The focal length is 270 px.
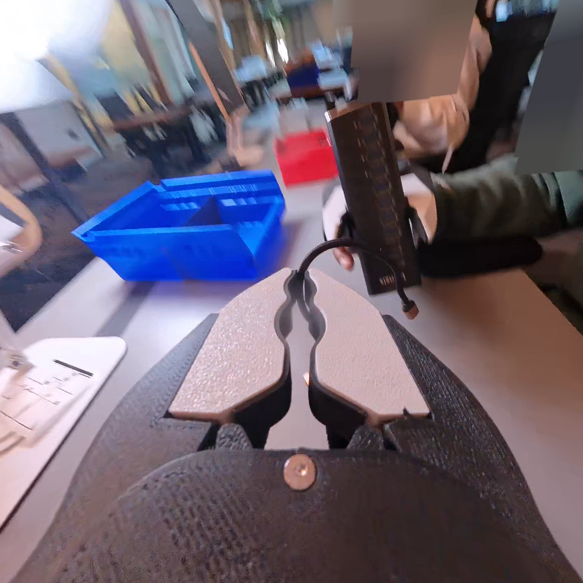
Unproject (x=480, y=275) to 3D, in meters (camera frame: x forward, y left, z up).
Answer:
(0.355, -0.261, 0.023)

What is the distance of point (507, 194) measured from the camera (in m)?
0.35

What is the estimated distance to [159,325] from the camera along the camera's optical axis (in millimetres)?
394

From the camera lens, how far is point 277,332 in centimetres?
8.9

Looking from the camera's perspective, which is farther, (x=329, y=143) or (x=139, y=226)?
(x=329, y=143)

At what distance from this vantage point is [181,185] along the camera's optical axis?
564 millimetres

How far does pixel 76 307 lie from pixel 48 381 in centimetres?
16.8

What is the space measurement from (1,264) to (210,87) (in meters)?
0.91

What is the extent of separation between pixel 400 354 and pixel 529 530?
4.2 centimetres

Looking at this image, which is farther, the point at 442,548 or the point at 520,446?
the point at 520,446

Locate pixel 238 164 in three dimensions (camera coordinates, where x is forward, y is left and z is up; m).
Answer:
(1.016, 0.198, 0.486)

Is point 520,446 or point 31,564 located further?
point 520,446

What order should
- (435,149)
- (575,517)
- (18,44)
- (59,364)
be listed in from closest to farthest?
1. (575,517)
2. (59,364)
3. (18,44)
4. (435,149)

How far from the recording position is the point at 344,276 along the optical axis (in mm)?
406

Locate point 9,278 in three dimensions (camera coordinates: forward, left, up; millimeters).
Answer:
(1891, 1920, 94)

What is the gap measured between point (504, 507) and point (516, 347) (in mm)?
298

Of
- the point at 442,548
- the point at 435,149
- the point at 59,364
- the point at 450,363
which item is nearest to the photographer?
the point at 442,548

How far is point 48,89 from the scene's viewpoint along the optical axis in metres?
0.51

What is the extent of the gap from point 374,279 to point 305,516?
0.22 meters

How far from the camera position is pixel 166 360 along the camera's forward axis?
7.9cm

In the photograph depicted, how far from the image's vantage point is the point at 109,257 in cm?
46.2

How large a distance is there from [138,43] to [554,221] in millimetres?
6021

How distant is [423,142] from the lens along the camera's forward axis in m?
0.90
